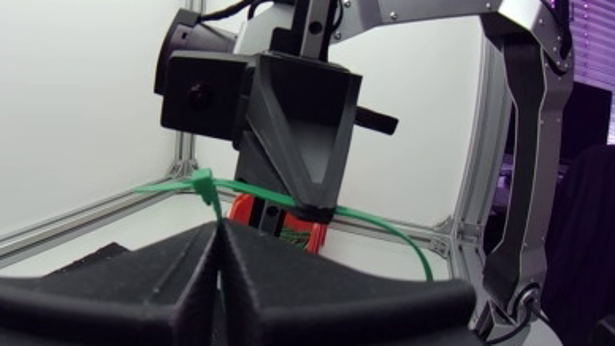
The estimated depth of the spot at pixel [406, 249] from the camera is 0.760 m.
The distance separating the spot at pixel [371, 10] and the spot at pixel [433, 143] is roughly 0.570 m.
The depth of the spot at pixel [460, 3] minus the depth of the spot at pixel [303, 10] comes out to 0.100 m.
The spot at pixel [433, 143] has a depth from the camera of 0.770 m.
